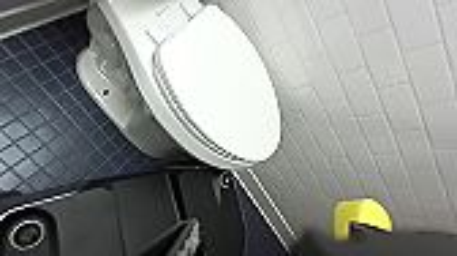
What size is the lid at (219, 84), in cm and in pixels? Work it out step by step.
True span ≈ 41.1 cm
Opposite edges: (178, 34), (272, 150)
Span in the image = √((272 - 178)² + (150 - 34)²) = 149 px
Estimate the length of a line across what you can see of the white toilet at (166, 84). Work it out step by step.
True span ≈ 62.3 cm
Opposite edges: (82, 84), (270, 84)
Span in the image = 270 - 82 = 188 px
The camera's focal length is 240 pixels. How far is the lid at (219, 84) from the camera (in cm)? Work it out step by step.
Distance = focal length × true span / span in the image = 240 × 41.1 / 149 = 66.2 cm
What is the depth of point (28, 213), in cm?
48.2
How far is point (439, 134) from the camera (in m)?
0.641
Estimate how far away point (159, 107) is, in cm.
53.6
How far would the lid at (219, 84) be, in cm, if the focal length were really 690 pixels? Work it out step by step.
Distance = focal length × true span / span in the image = 690 × 41.1 / 149 = 190.3 cm
